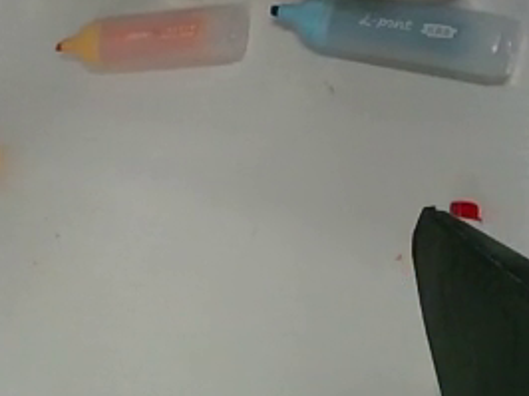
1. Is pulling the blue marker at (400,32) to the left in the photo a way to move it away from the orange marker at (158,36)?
no
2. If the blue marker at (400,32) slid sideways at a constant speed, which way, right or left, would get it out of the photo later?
left
